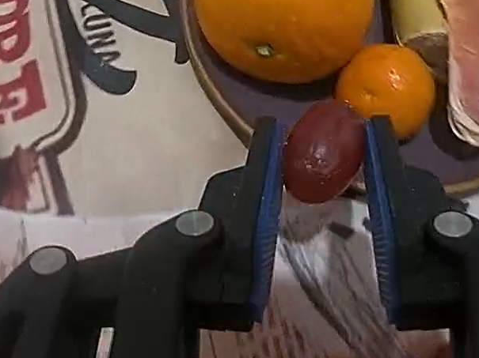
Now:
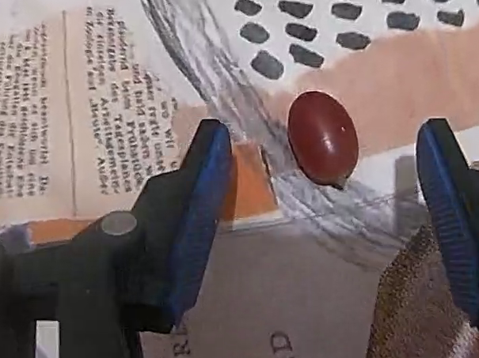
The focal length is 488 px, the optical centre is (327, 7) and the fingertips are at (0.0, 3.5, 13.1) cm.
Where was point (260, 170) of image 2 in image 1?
out of view
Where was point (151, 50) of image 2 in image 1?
[296, 302]
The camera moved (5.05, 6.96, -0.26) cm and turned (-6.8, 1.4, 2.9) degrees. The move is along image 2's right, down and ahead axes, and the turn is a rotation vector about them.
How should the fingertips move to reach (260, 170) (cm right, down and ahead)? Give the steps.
In image 1: out of view, so can't triangulate
Depth by eye ≈ 14.2 cm
Right of the camera ≈ -2.0 cm
Down from the camera ≈ 5.0 cm
From the fingertips = (right, down, depth) − fingertips = (-2.0, 5.0, 14.2) − (0.0, 3.5, 13.1) = (-2.0, 1.5, 1.1) cm
If I closed now, would that point be between the fingertips? maybe
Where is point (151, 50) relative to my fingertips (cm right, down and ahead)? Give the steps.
In image 1: (296, 302)
Lens distortion: too large to triangulate
Depth by eye ≈ 15.9 cm
Right of the camera ≈ -6.0 cm
Down from the camera ≈ 1.5 cm
From the fingertips = (right, down, depth) − fingertips = (-6.0, 1.5, 15.9) − (0.0, 3.5, 13.1) = (-6.0, -2.0, 2.8) cm
If I closed now, would that point be between the fingertips? no
